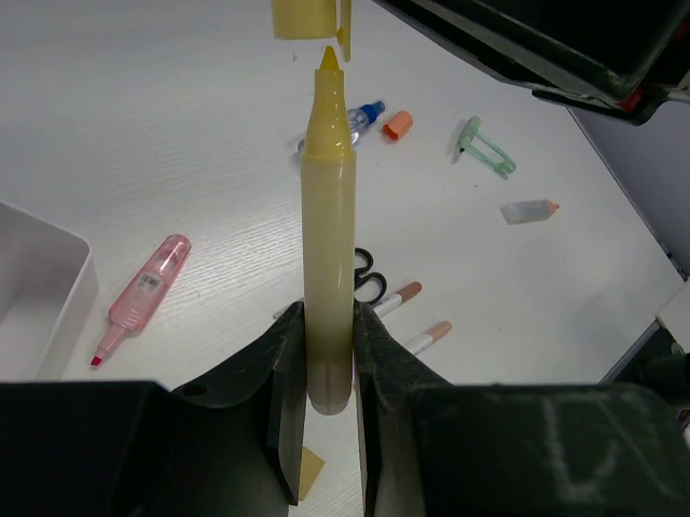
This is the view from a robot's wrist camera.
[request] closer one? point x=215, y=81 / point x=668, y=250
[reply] Point x=215, y=81.
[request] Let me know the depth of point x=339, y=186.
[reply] Roughly 10.3 cm.
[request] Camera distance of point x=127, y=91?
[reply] Roughly 38.0 cm.
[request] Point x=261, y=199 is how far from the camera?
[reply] Roughly 39.7 cm.
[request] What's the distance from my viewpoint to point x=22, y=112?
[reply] Roughly 33.5 cm.
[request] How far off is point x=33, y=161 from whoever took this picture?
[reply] Roughly 32.6 cm.
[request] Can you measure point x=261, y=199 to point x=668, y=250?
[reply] Roughly 70.8 cm.
